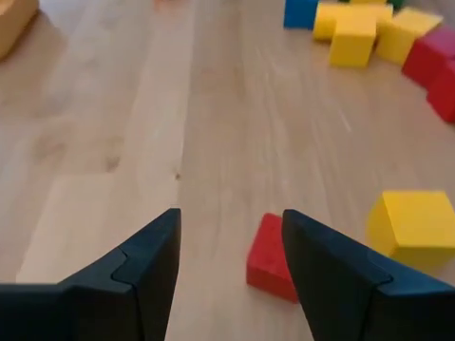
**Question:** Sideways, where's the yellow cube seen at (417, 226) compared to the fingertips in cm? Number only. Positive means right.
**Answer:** 8.8

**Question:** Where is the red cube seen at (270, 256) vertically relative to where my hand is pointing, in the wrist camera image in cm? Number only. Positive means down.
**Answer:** 2.9

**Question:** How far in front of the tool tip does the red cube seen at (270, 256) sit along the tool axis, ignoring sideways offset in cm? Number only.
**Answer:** 2.4

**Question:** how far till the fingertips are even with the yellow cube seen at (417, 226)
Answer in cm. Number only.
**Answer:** 2.7

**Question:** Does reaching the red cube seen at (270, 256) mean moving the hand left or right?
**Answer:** right

